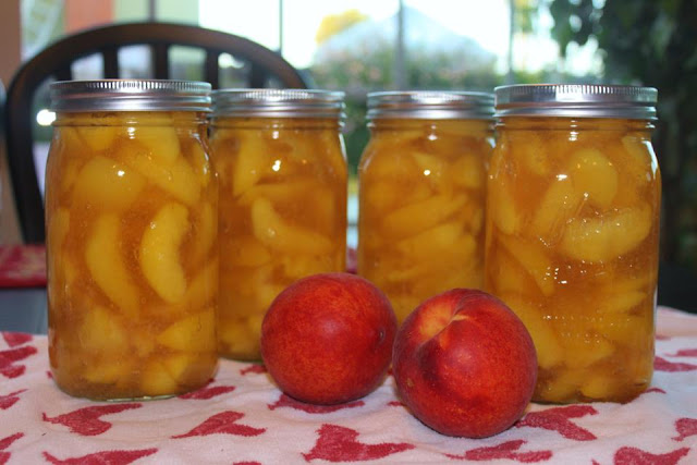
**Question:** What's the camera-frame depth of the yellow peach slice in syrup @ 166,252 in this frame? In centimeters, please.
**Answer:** From the lens, the yellow peach slice in syrup @ 166,252 is about 69.9 centimetres away.

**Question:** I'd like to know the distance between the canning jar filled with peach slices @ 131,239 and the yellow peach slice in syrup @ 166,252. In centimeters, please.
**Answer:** The estimated distance from the yellow peach slice in syrup @ 166,252 to the canning jar filled with peach slices @ 131,239 is 2.1 centimetres.

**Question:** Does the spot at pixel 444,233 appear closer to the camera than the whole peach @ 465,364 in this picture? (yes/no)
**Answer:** No

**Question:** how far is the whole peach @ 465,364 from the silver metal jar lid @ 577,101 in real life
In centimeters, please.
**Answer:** The silver metal jar lid @ 577,101 and the whole peach @ 465,364 are 16.1 centimetres apart.

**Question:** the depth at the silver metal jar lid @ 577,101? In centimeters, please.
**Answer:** From the viewpoint of this photo, the silver metal jar lid @ 577,101 is 69.0 centimetres away.

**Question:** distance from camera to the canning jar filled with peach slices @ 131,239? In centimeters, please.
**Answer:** Measured from the camera, the canning jar filled with peach slices @ 131,239 is 69.0 centimetres away.

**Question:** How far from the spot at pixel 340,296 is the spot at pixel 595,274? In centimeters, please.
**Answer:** The direct distance between the spot at pixel 595,274 and the spot at pixel 340,296 works out to 14.1 centimetres.

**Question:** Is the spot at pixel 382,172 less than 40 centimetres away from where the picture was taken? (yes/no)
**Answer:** No

